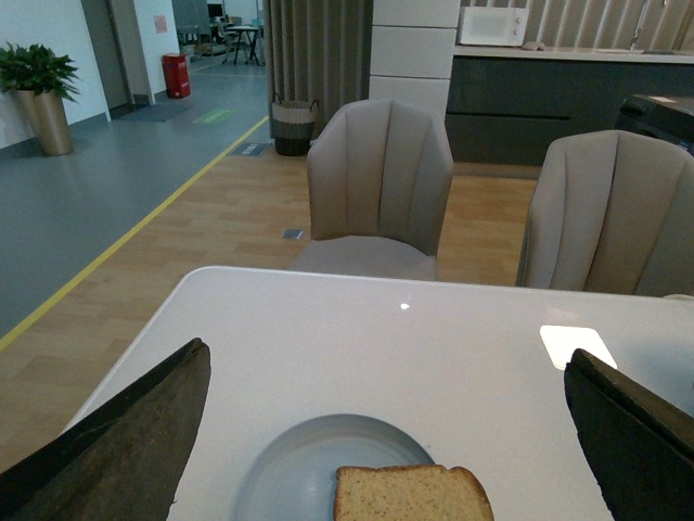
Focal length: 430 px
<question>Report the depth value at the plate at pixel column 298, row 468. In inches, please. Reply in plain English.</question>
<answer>The camera sees the plate at pixel column 298, row 468 at a depth of 17.5 in.</answer>
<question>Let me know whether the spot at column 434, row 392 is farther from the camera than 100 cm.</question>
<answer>Nope.</answer>
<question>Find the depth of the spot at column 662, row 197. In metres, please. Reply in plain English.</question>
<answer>The spot at column 662, row 197 is at a depth of 0.952 m.</answer>
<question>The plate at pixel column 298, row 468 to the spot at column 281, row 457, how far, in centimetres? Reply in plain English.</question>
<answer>The segment joining the plate at pixel column 298, row 468 and the spot at column 281, row 457 has a length of 2.2 cm.</answer>
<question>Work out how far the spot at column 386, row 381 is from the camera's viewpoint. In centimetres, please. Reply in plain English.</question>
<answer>Looking through the camera, the spot at column 386, row 381 is about 57.3 cm away.</answer>
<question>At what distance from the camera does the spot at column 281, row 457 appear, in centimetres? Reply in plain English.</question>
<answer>The spot at column 281, row 457 sits 45.3 cm from the camera.</answer>
